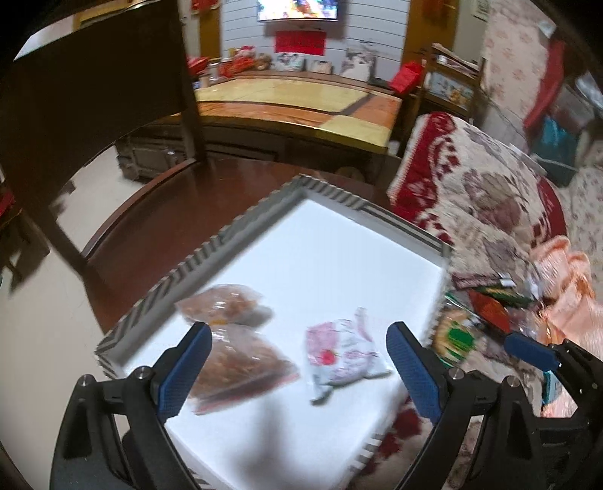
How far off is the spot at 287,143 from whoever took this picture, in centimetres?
56.1

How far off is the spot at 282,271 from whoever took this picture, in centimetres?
24.5

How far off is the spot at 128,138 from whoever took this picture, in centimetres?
83.4

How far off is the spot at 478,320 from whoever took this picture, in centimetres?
18.0

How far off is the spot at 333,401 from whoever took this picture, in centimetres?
16.4

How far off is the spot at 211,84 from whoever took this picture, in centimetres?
93.3

